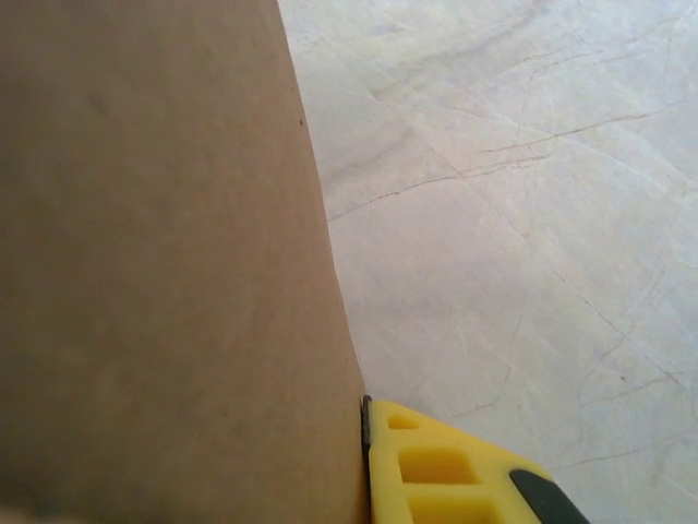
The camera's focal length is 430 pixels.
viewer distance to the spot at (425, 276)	13.2 cm
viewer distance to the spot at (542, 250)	13.2 cm
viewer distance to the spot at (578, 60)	16.0 cm
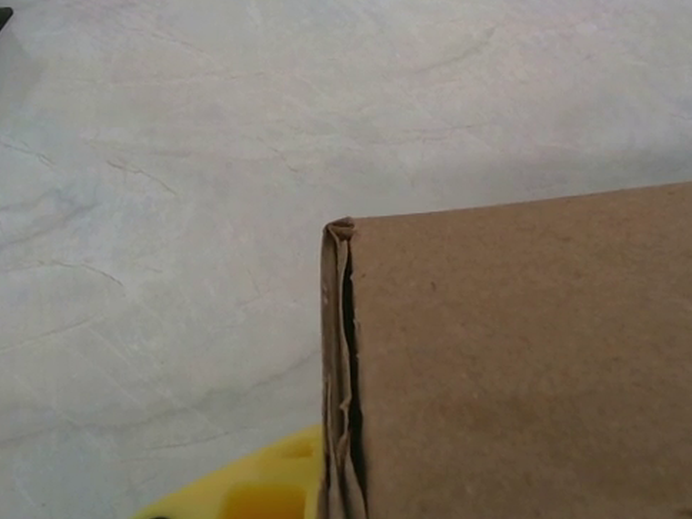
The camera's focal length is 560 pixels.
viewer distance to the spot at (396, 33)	33.2 cm
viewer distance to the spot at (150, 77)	34.2 cm
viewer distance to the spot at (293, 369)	22.5 cm
